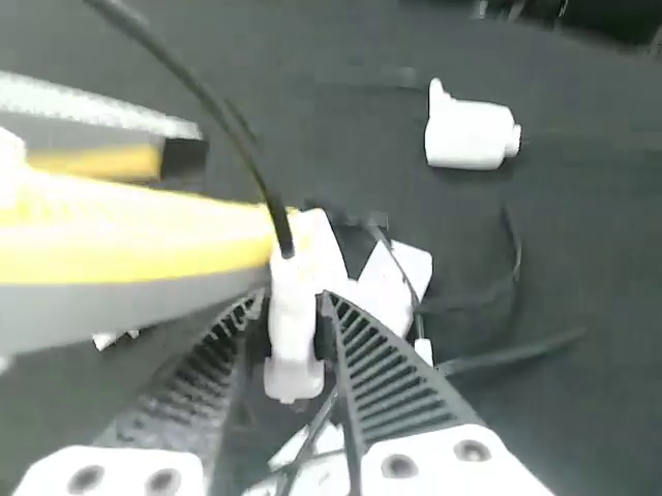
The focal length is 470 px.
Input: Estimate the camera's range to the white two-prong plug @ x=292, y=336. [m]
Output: 0.115 m
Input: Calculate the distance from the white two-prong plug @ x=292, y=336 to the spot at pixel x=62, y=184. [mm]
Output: 60 mm
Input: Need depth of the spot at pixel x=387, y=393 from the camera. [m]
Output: 0.091 m
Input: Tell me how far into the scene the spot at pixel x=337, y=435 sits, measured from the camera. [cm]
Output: 20.3 cm
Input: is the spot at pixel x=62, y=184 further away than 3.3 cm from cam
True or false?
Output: true
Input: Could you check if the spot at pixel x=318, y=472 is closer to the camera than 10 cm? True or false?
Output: false
